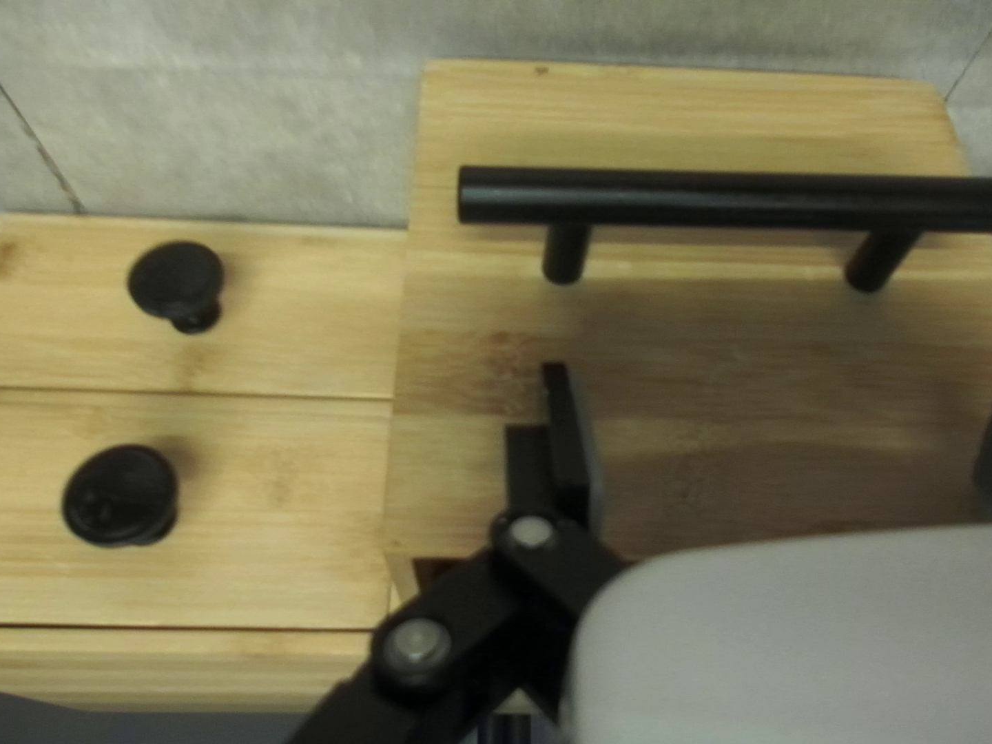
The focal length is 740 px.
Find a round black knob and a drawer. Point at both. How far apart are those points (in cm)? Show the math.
Round black knob: pixel (118, 499), depth ≈ 21.1 cm
Drawer: pixel (54, 331), depth ≈ 25.8 cm
Difference in the image plane ≈ 6.9 cm
Depth difference = 25.8 - 21.1 = 4.7 cm
Distance = √(difference in the image plane² + depth difference²) = √(6.9² + 4.7²) = 8.3 cm
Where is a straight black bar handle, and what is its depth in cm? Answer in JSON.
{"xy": [569, 200], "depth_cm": 15.2}
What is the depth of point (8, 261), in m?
0.273
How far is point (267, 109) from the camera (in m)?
0.246
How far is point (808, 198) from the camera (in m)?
0.152
